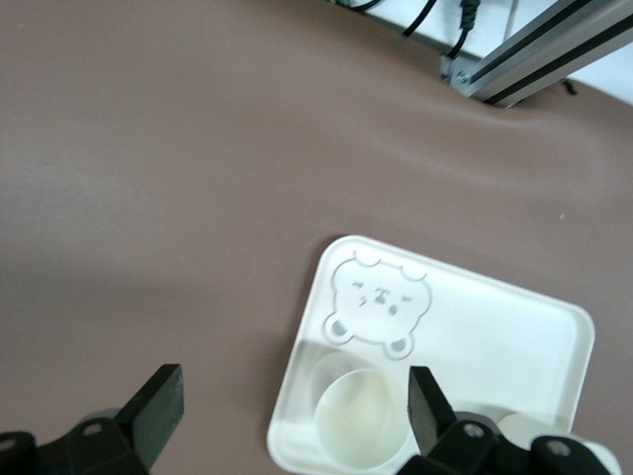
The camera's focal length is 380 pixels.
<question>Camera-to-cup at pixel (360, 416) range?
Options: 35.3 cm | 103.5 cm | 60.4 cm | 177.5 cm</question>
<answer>35.3 cm</answer>
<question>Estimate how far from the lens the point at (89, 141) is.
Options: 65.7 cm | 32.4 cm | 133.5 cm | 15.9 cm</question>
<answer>32.4 cm</answer>
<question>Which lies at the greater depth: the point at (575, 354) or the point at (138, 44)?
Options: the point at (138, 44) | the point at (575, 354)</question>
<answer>the point at (575, 354)</answer>
